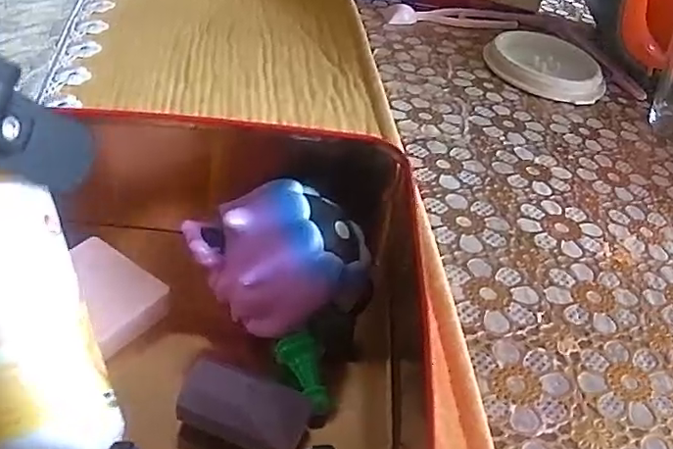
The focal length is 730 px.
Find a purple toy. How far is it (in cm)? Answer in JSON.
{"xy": [286, 255], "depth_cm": 20.9}
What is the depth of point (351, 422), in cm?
22.1
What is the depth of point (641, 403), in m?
0.235
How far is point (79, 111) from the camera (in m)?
0.244
